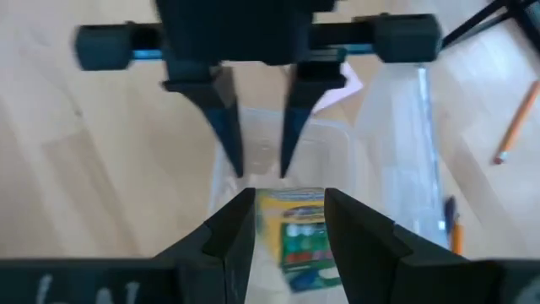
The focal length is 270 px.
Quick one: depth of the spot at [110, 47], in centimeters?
13.3 cm
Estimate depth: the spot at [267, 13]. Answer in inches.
3.4 in
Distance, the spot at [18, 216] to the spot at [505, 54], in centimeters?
62.5 cm
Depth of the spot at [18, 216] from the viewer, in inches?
8.0 in
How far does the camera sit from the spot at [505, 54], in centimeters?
41.8 cm
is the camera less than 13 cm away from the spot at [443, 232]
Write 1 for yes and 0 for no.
0
